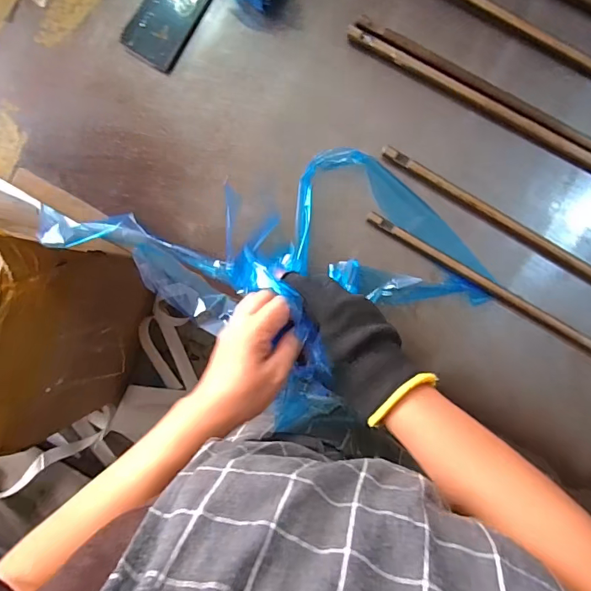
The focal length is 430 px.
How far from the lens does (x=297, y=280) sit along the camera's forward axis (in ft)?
1.265

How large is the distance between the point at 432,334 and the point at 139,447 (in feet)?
1.010

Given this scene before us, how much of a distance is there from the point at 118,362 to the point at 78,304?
0.753 ft

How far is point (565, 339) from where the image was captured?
1.463ft

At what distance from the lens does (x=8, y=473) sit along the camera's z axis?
1.110m

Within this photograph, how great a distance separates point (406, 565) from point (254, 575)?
0.240 ft

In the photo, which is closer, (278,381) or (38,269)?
(278,381)

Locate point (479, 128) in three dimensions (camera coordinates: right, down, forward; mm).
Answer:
(192, -175, 439)

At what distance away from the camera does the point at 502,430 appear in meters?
0.458

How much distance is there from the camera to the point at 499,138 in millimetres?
440

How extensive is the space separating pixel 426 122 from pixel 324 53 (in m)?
0.135

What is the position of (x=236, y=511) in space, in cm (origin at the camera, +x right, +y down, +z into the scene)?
(-2.9, 10.8, 22.0)

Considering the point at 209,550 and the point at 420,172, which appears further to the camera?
the point at 420,172

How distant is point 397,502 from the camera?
246 millimetres

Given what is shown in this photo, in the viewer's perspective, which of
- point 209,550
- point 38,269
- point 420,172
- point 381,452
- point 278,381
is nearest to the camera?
point 209,550

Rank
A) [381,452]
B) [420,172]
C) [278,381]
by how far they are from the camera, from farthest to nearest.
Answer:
[420,172] > [381,452] > [278,381]

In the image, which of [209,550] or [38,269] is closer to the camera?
[209,550]

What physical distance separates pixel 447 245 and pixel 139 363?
994mm

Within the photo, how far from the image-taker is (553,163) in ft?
1.442

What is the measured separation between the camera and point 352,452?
397 mm

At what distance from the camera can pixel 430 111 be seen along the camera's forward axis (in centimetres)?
44.4

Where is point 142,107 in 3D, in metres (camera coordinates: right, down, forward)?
(-0.170, -0.210, 0.472)

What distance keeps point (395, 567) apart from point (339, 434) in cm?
20.7
